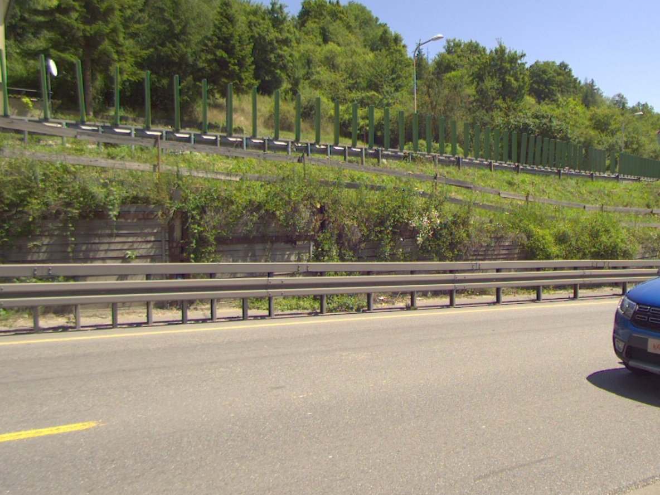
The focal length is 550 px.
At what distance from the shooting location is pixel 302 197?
11.6m

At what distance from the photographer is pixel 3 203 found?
358 inches

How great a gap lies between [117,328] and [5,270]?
165 cm

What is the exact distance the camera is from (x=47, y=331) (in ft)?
25.8

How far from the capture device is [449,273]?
11129mm

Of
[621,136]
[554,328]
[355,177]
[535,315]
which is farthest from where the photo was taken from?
[621,136]

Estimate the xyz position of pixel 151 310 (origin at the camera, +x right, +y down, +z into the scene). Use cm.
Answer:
(-306, 103, 975)

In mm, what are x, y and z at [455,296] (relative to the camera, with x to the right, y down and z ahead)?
(2881, 1077, 12419)

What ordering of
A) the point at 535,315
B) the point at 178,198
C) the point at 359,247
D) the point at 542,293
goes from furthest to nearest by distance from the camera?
the point at 542,293, the point at 359,247, the point at 178,198, the point at 535,315

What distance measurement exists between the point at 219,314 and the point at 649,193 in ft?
85.8

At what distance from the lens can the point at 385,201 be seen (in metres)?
12.4

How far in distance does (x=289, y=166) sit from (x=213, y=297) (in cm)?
298

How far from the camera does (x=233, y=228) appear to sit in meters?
10.8

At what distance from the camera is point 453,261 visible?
1136 centimetres

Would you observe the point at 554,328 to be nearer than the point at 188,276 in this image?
Yes

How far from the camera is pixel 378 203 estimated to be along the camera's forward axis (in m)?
12.3

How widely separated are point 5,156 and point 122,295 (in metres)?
3.96

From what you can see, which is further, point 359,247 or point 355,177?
point 355,177

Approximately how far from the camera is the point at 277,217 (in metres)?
11.2

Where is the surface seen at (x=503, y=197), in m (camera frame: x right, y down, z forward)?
(5.69, -1.56, 17.54)

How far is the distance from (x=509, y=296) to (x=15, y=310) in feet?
31.9

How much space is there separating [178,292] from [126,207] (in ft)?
7.31

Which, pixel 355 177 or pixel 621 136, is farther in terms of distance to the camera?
pixel 621 136
